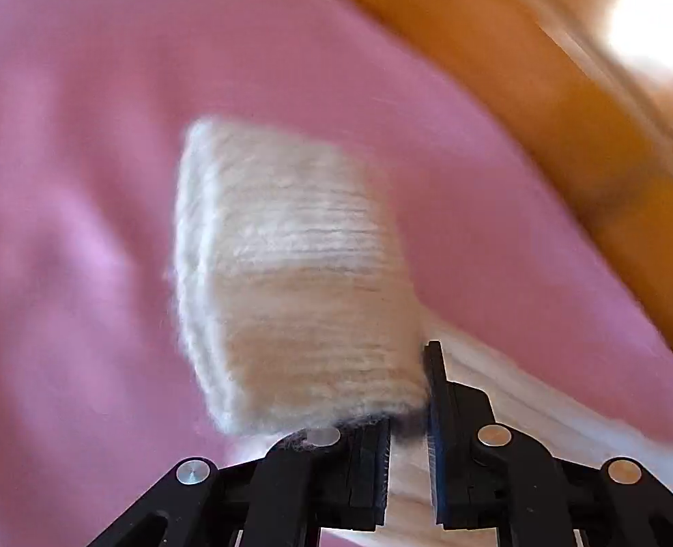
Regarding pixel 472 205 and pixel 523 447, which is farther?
pixel 472 205

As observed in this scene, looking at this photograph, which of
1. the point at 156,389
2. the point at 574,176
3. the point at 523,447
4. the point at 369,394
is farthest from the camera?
the point at 574,176

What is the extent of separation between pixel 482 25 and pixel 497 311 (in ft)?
1.022

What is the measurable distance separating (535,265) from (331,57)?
22.1 centimetres

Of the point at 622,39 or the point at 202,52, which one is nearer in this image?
the point at 202,52

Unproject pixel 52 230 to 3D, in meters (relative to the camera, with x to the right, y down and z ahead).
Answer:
(-0.113, -0.014, 0.136)

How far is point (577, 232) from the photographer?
1.180 ft

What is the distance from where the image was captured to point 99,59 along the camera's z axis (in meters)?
0.175

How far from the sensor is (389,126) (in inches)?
10.97

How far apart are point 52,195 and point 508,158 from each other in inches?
14.08

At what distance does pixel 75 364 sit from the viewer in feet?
0.401

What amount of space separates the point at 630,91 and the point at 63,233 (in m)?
0.445

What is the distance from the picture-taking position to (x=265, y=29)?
0.259 meters

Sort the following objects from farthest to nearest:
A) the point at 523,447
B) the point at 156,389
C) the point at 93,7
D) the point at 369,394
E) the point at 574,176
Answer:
the point at 574,176, the point at 93,7, the point at 156,389, the point at 369,394, the point at 523,447

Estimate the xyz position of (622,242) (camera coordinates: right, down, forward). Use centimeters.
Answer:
(30.0, -3.1, 36.8)

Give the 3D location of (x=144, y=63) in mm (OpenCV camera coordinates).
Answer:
(-109, -109, 190)

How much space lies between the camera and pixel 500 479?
65 millimetres

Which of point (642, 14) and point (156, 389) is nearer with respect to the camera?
point (156, 389)

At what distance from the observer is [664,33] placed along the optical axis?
249 mm

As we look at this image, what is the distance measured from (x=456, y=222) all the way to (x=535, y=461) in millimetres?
217

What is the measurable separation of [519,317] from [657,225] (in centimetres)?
23.7

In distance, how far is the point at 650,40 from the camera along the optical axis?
262mm

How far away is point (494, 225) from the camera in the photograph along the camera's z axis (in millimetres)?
287
